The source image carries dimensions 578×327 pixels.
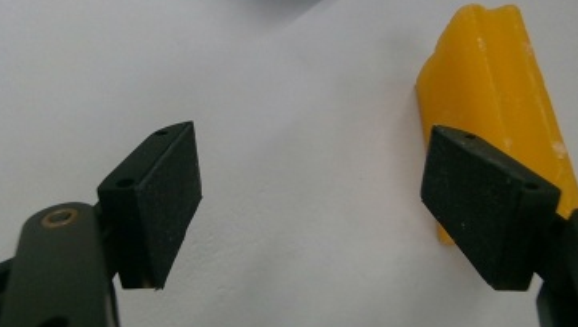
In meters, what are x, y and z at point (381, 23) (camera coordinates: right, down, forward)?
(0.067, -0.101, 0.248)

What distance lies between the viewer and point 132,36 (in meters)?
0.237

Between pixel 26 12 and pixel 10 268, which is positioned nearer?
pixel 10 268

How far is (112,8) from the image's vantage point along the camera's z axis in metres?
0.246

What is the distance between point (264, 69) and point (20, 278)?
19.4cm

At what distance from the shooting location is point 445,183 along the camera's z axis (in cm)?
9.7

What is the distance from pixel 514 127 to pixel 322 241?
10.6cm

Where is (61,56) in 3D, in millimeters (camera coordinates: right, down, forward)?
(-152, -71, 228)

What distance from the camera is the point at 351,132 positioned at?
0.216m

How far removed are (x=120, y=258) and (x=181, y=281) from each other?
11.1cm

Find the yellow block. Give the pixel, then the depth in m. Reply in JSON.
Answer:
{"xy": [501, 114], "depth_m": 0.146}

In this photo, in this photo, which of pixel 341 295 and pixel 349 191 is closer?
pixel 341 295

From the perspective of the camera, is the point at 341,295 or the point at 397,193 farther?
the point at 397,193

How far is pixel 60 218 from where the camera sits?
0.243 feet

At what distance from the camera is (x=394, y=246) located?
0.190m

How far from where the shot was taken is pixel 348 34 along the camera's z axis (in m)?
0.244

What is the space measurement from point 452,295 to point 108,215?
0.175 meters

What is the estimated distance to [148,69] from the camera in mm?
227
